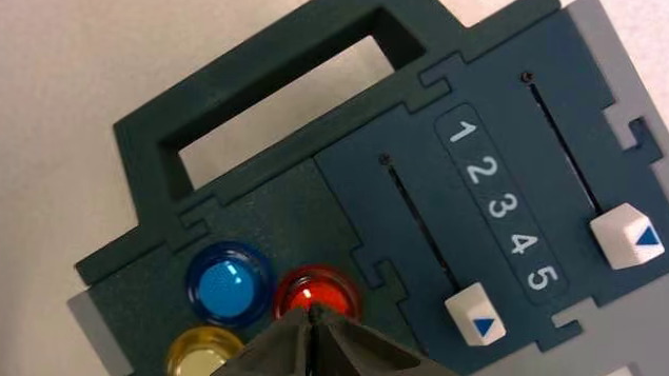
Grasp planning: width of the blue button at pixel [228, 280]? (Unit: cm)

2.0cm

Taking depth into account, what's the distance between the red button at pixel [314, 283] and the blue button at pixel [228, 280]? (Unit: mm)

30mm

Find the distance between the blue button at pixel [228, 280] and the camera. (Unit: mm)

158mm

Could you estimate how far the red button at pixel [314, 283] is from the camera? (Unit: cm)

15.8cm

